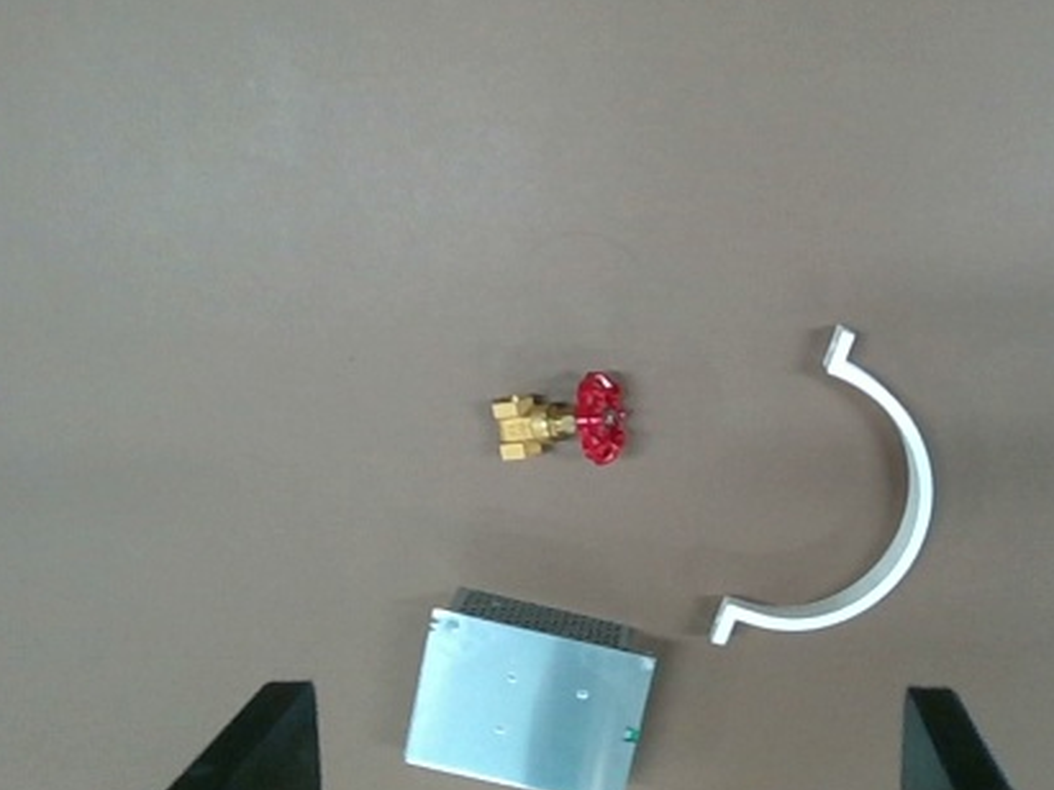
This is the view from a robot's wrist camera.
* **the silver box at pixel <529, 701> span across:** 12.9 cm.
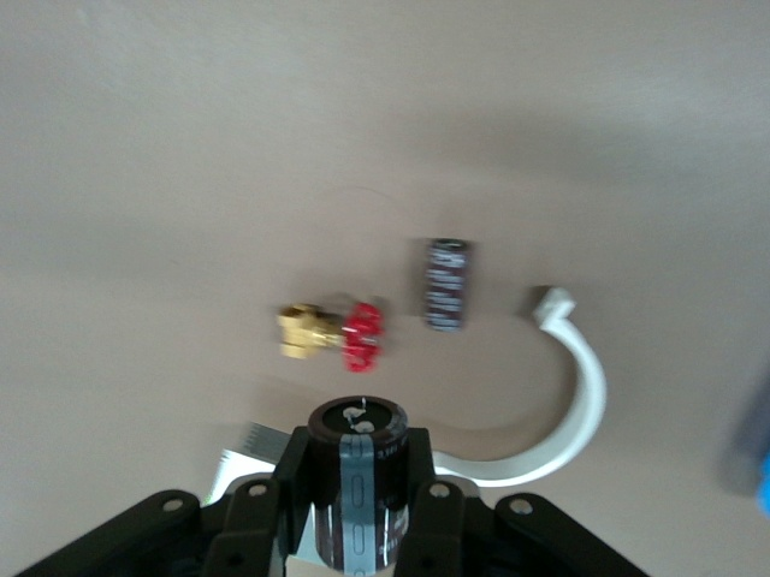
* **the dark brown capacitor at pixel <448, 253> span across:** 2.7 cm.
